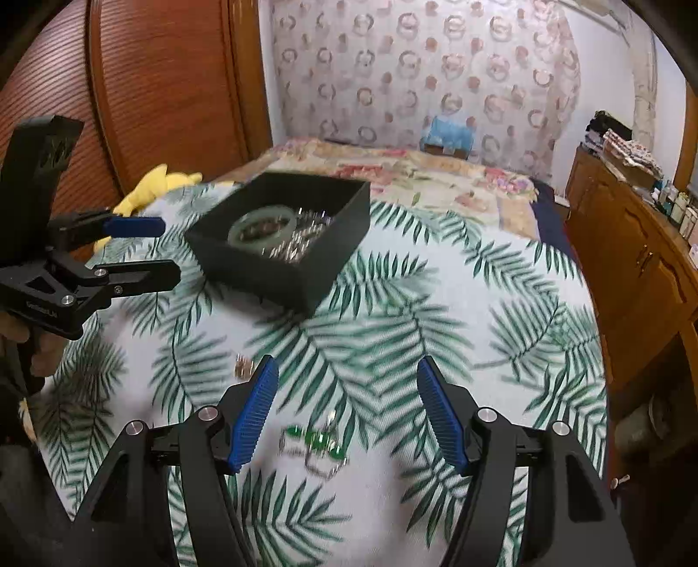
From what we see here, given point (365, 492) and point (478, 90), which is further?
point (478, 90)

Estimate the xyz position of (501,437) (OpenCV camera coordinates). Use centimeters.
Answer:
(4.4, 4.1, 6.0)

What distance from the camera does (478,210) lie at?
0.846 metres

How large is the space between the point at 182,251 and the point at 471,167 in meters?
1.277

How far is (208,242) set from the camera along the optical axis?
190mm

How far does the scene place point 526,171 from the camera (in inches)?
57.95

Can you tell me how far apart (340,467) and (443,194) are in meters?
1.001

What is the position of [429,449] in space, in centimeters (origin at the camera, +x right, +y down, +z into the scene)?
(4.9, 9.1, 13.5)

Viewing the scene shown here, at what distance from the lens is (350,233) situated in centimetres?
22.8

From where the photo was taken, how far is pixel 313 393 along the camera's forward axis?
16.5cm

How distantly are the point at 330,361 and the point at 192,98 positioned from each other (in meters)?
1.279

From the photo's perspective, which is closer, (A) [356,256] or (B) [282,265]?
(B) [282,265]

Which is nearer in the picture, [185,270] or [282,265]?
[282,265]

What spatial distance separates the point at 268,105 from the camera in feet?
6.043

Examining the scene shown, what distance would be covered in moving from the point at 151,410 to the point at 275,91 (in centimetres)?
246.5

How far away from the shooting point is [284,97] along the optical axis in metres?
1.784

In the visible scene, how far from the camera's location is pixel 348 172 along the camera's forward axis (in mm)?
1095
